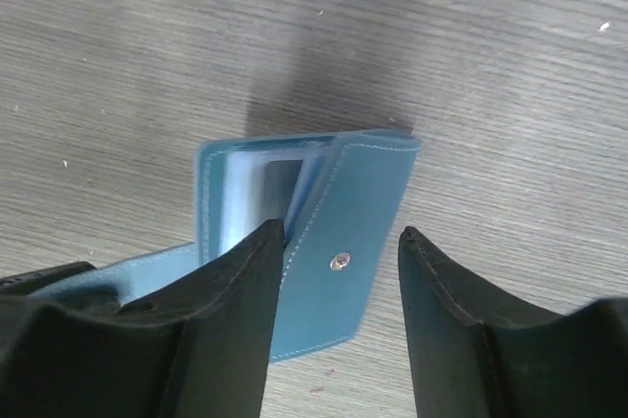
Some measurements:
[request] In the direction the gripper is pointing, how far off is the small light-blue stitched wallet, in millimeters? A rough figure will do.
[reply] 8 millimetres
